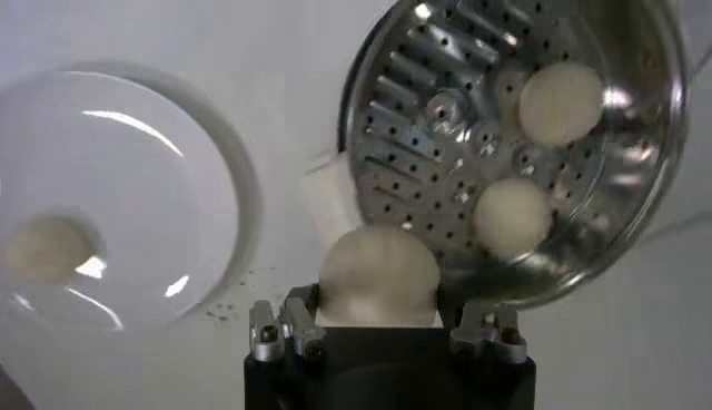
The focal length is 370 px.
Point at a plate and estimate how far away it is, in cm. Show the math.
Pixel: (112, 163)
Endpoints: (119, 78), (119, 330)
Apparent size = 330 - 78 = 252 px
True size ~ 32.3 cm
Depth = focal length * true size / apparent size = 370 * 32.3 / 252 = 47.4 cm
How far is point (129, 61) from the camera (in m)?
0.424
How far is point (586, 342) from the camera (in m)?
0.644
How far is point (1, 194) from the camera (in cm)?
43.2
